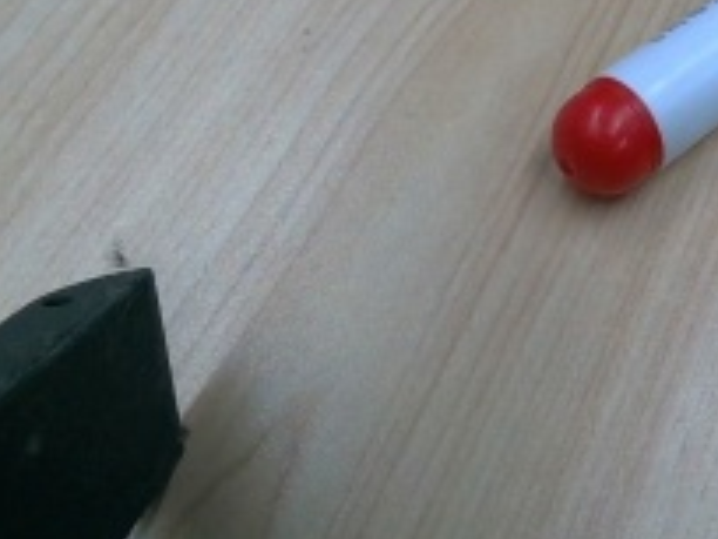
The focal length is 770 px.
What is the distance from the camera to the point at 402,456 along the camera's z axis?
0.093 m

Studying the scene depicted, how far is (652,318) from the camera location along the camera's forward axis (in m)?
0.096

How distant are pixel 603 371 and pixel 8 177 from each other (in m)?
0.088

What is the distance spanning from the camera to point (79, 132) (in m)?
0.122

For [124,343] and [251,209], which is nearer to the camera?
[124,343]

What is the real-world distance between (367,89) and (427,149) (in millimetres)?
14

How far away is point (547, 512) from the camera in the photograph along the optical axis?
87 millimetres

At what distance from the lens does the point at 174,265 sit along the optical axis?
0.110 m

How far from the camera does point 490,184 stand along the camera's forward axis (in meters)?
0.108

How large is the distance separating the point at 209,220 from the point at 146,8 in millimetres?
42

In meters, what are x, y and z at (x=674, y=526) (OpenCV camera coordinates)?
(0.037, 0.031, 0.084)

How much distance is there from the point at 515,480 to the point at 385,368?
2.2 centimetres

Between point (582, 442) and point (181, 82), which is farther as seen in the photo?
point (181, 82)

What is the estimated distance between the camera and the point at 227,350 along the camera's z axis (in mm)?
103

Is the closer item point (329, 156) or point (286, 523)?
point (286, 523)

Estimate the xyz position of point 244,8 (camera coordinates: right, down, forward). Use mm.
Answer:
(-17, -41, 129)

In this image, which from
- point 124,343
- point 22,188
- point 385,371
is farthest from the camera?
point 22,188

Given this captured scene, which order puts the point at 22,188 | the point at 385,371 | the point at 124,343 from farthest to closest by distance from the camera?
the point at 22,188
the point at 385,371
the point at 124,343

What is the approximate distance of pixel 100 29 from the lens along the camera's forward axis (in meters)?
0.131

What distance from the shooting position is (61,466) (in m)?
0.066

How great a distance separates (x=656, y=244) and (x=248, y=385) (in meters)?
0.058

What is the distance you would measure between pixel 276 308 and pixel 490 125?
4.1 centimetres

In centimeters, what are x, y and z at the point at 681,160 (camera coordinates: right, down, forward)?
(4.7, -1.6, 10.6)
